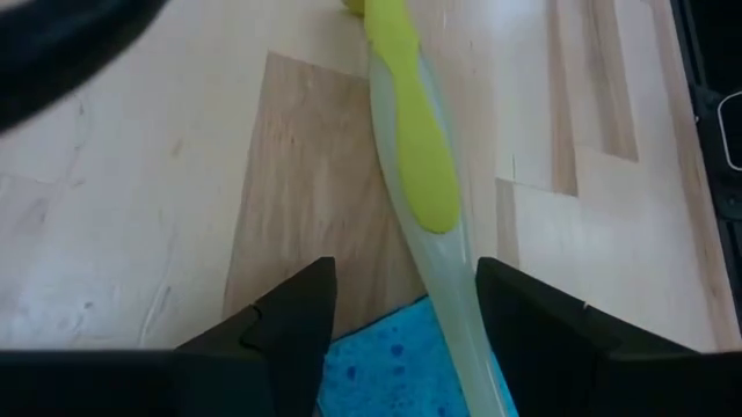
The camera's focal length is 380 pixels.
How far are the pincers' tips from the blue sponge near (394, 365), in centimeters? Return JSON.
=> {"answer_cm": 2.4}
